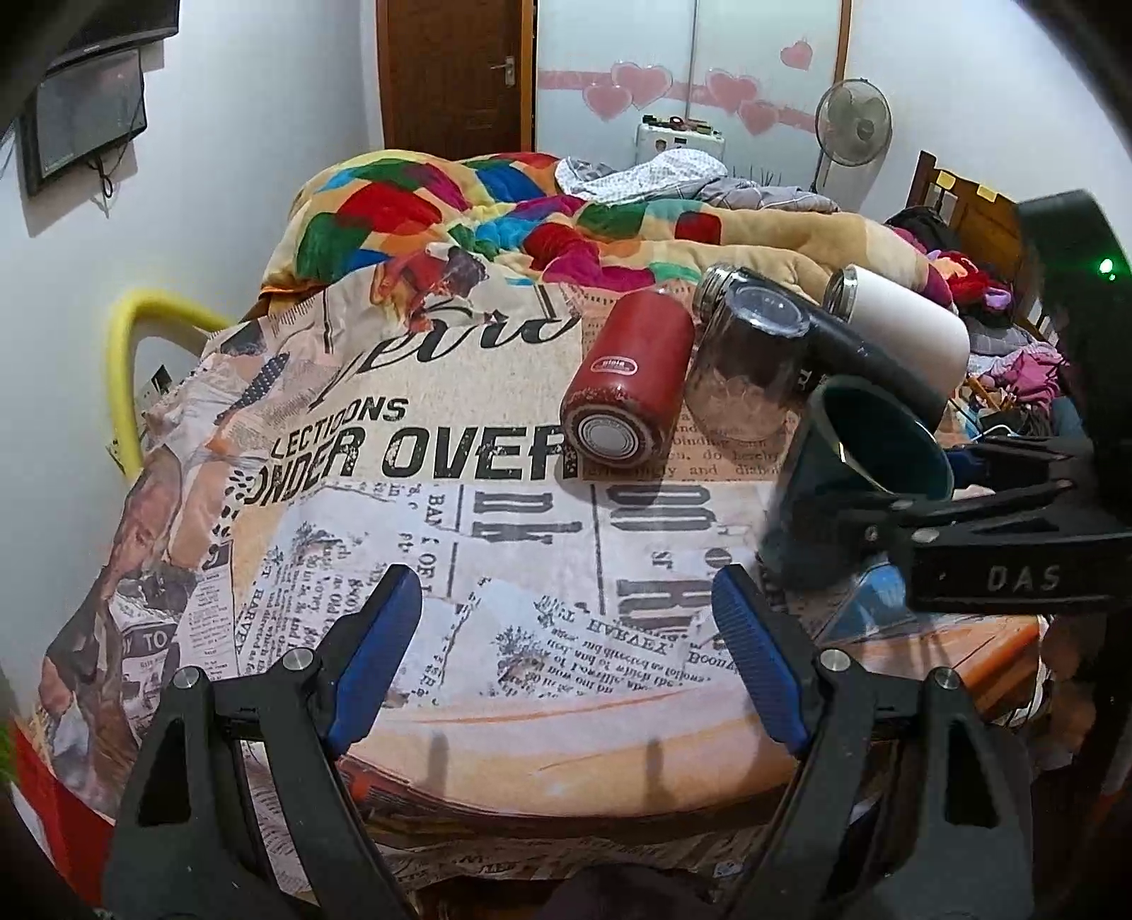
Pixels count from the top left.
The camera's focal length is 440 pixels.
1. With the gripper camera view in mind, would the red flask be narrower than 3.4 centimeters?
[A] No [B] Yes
A
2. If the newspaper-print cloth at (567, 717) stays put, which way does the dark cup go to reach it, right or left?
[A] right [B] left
B
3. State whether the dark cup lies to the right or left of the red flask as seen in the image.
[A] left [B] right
B
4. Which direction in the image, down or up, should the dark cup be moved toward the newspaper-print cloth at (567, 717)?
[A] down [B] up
A
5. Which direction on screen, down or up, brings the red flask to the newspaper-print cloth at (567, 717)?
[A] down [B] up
A
